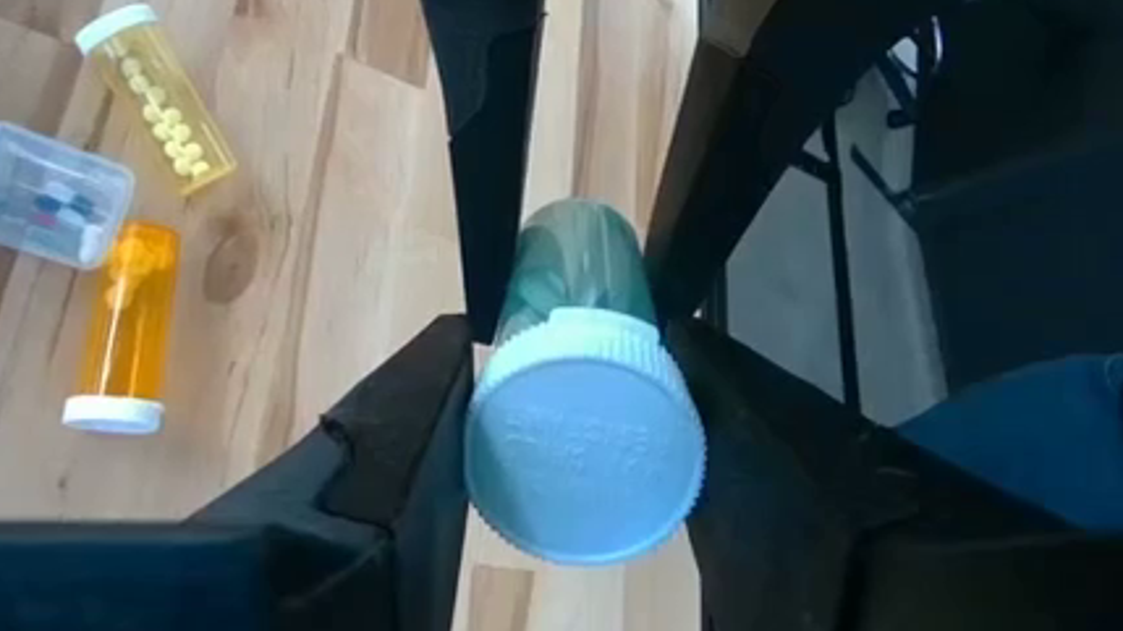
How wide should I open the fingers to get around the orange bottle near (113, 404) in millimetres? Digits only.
22
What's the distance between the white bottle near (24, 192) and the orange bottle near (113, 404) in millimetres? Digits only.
67
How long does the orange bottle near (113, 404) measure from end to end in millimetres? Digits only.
64
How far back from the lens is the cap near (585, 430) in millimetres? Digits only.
86
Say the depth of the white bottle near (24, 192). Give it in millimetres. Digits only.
246
